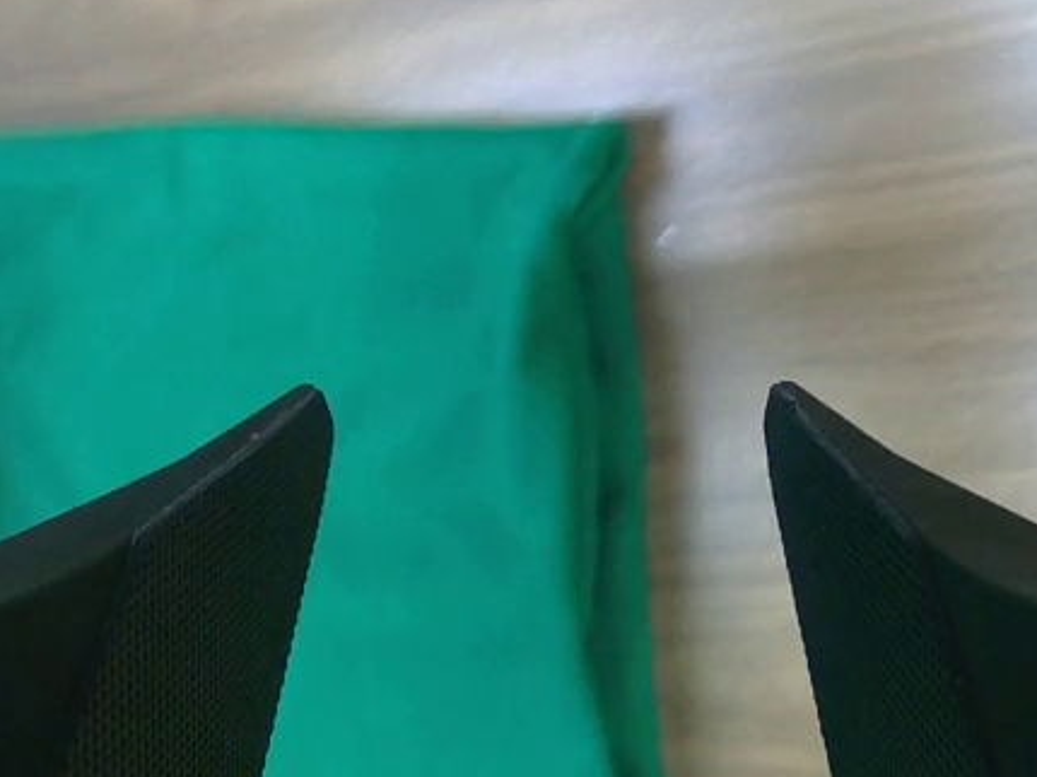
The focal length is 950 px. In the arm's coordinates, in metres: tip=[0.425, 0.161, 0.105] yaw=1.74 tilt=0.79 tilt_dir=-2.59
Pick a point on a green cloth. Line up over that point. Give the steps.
Green cloth: pixel (126, 288)
Going straight down, the gripper lands at: (684, 306)
Gap right in the picture ≈ -0.170 m
Gap up in the picture ≈ -0.001 m
Picture right, in the arm's axes = (cos(yaw), sin(yaw)) = (cos(1.74), sin(1.74)) = (-0.168, 0.986)
Picture up, in the arm's axes = (-sin(yaw), cos(yaw)) = (-0.986, -0.168)
Move = gap right × picture right + gap up × picture up = -0.170 × (-0.168, 0.986) + (-0.001) × (-0.986, -0.168) = (0.030, -0.167) m
Target = tip + move = (0.425, 0.161) + (0.030, -0.167) = (0.455, -0.006) m
Length of the move = √(0.030² + (-0.167)²) = 0.170 m
Lined up to begin with (within 0.02 m)? 0.170 ≥ 0.02, so no
